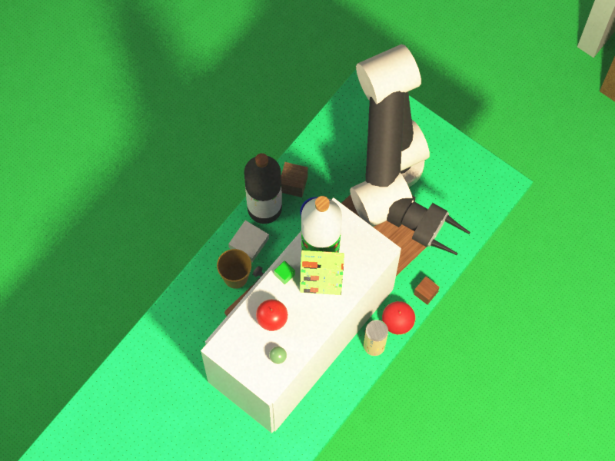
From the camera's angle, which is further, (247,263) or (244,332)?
(247,263)

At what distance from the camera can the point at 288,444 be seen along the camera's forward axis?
3484 millimetres

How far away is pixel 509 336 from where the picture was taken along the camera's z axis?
4.217m

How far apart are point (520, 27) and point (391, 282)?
1.371m

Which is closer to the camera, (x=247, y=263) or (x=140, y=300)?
(x=247, y=263)

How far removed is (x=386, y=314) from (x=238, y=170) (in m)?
1.025

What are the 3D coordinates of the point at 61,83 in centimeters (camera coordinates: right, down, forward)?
(-76.1, -45.4, 449.7)

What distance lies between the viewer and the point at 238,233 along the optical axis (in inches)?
143.39

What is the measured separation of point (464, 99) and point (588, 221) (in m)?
0.536

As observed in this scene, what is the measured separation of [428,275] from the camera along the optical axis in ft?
11.933

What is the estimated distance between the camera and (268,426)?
3450 mm

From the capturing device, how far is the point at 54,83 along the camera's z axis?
4.497 meters

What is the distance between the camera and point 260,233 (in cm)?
364.3

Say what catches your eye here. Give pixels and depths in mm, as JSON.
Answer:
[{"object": "bottle", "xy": [321, 225], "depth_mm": 3110}, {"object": "box", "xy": [249, 240], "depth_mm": 3636}]

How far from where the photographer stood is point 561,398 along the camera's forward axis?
4154mm

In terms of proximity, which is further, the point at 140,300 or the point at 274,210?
the point at 140,300

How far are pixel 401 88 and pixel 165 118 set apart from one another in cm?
123.4

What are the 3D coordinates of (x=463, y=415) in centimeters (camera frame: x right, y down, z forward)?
(44.2, 52.5, 413.5)
